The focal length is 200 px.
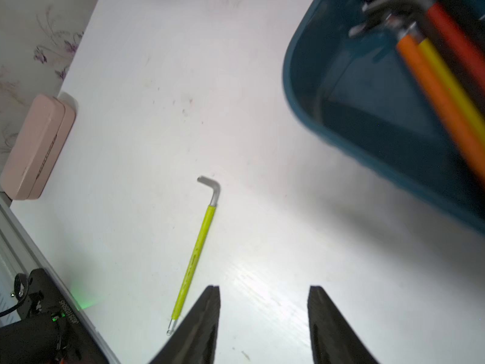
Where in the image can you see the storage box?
(313, 104)

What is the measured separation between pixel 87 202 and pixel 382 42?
41.0cm

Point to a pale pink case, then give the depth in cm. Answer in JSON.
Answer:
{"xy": [34, 148], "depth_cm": 34.5}

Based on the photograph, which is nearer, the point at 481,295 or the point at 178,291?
the point at 481,295

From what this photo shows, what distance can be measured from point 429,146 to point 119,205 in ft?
1.14

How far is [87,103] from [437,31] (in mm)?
447

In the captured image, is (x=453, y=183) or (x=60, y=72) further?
(x=60, y=72)

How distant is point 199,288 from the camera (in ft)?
0.73

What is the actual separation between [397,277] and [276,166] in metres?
0.13

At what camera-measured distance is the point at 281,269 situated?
19.0 centimetres

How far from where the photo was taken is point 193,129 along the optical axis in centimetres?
25.4

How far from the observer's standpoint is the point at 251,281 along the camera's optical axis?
201mm

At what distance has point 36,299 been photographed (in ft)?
1.02

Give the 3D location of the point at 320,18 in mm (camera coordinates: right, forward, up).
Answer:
(63, 157, 121)

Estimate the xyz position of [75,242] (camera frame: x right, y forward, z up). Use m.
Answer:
(-0.242, 0.317, -0.083)

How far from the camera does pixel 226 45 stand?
0.25 m

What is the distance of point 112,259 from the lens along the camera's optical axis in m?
0.28

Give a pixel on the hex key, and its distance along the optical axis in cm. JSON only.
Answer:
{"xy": [195, 255], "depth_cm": 22.7}

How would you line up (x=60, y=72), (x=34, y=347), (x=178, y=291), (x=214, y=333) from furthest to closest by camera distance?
(x=60, y=72)
(x=34, y=347)
(x=178, y=291)
(x=214, y=333)

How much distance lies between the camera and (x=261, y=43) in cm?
23.1
